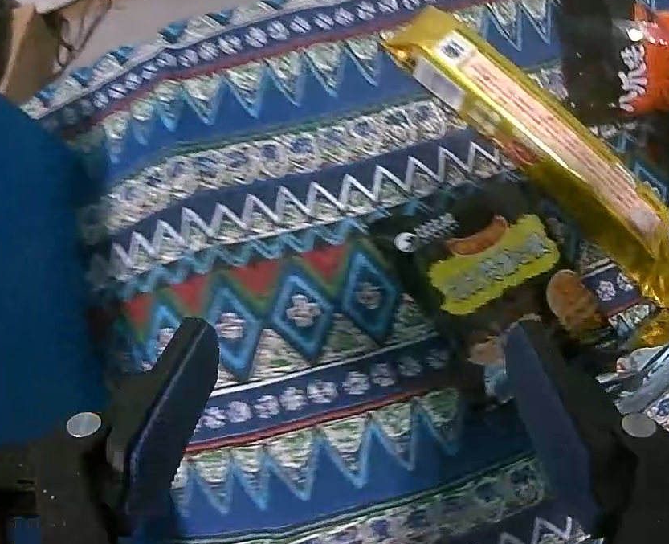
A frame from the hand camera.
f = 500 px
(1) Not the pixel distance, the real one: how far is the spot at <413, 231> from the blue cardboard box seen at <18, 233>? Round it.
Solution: Approx. 0.19 metres.
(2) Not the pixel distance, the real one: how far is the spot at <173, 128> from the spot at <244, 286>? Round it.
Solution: Approx. 0.10 metres.
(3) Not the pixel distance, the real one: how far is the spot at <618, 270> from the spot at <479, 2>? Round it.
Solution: Approx. 0.18 metres.
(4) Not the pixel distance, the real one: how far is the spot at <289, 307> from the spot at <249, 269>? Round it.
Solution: Approx. 0.03 metres.
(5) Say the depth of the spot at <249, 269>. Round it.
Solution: Approx. 0.24 metres.
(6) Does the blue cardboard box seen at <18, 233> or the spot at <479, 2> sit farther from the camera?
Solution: The spot at <479, 2>.
